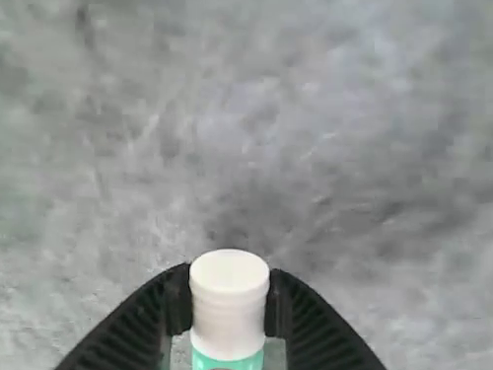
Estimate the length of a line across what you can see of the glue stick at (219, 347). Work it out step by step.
Actual span ≈ 1.9 cm
Edge pixels: (192, 347), (262, 347)
Apparent span = 262 − 192 = 70 px
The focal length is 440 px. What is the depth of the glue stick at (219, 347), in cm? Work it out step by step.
Depth = focal length × actual span / apparent span = 440 × 1.9 / 70 = 11.9 cm
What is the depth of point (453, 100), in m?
0.11
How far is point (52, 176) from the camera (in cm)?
12.0
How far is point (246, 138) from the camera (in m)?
0.12
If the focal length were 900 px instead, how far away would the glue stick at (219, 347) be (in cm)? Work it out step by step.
Depth = focal length × actual span / apparent span = 900 × 1.9 / 70 = 24.4 cm
